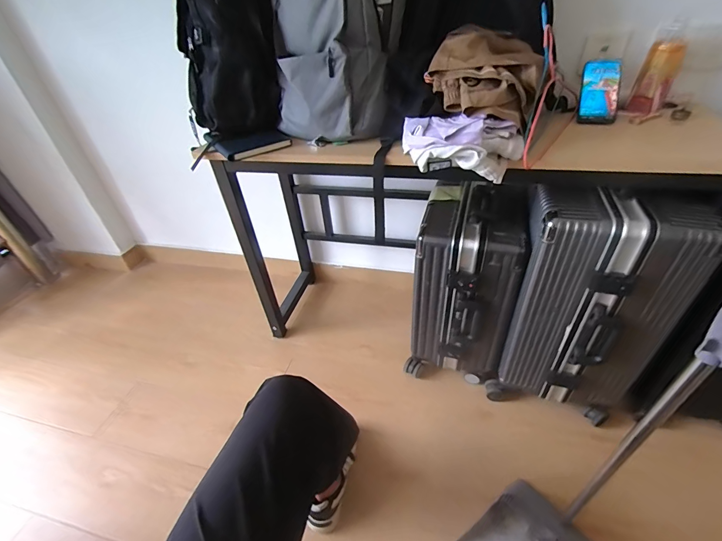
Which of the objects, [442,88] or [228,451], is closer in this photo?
[228,451]

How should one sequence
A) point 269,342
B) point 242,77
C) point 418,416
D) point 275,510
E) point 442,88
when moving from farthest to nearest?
point 269,342 > point 418,416 > point 242,77 > point 442,88 > point 275,510

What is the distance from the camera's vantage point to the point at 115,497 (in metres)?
0.912

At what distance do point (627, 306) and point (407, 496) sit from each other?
68.1cm

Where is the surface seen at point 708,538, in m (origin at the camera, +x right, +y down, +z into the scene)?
(0.787, 0.608, 0.788)

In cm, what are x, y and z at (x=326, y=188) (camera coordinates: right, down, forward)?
(-11.9, -28.6, 121.2)

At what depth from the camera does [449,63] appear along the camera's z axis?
2.244 ft

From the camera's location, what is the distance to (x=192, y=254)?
5.257 feet

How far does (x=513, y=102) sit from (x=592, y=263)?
1.151 feet

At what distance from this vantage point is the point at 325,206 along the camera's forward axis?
4.117 feet

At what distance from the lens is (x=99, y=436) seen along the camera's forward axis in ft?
3.473

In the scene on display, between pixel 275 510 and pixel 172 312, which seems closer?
pixel 275 510

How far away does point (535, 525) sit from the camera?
82.1 centimetres

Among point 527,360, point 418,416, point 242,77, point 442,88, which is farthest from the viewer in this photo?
point 418,416

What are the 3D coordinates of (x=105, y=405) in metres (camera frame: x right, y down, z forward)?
(-0.829, 0.440, 1.128)

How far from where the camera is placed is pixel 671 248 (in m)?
0.634

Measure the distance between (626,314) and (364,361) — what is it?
0.732 m

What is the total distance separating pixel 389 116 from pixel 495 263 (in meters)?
0.412

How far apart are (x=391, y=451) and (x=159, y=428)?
69.5cm

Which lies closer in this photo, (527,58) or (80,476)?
(527,58)

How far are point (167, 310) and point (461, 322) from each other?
3.698 ft

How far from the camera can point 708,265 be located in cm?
64.0

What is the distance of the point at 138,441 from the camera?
1.021 meters
